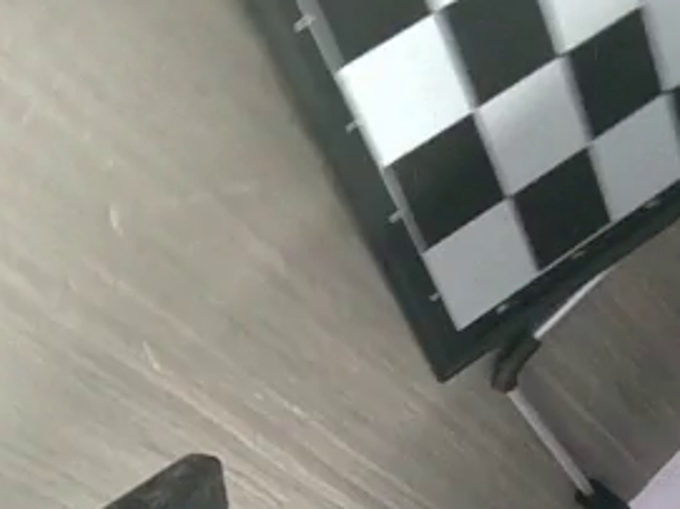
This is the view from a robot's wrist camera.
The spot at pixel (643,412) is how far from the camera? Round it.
47 cm.
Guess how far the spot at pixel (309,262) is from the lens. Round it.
37 cm.
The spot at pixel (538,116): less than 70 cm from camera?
Yep.
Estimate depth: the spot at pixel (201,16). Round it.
33 cm.
